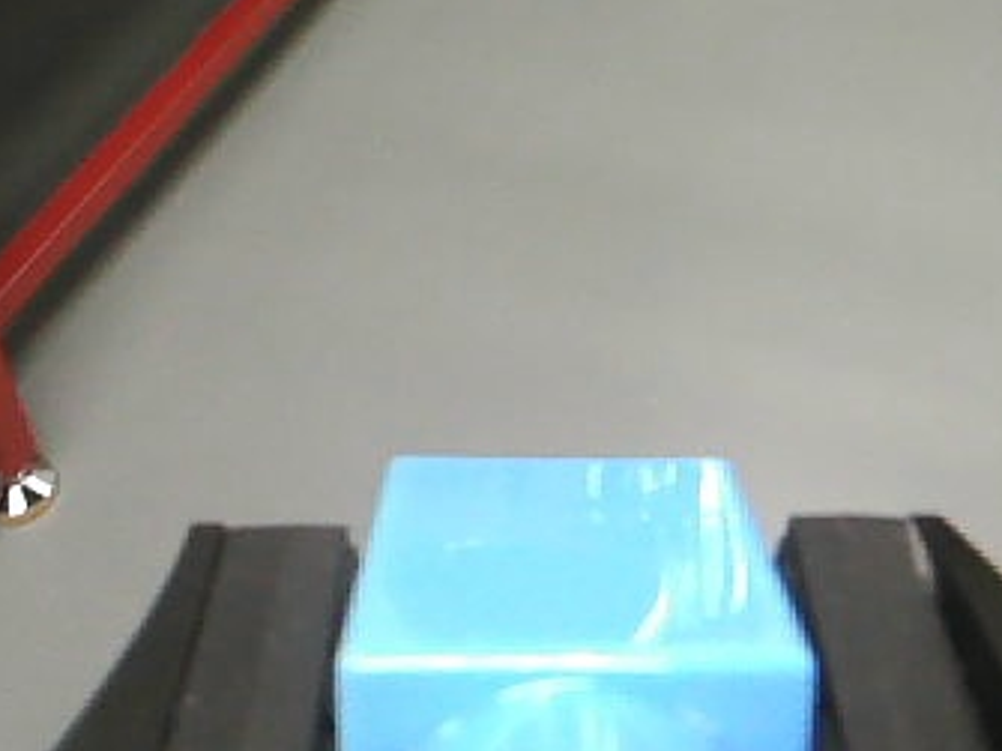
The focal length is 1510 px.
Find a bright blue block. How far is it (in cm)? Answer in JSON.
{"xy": [578, 665], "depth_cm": 9.5}
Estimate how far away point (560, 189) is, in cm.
186.9
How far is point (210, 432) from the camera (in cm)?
156.9
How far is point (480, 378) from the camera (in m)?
1.64
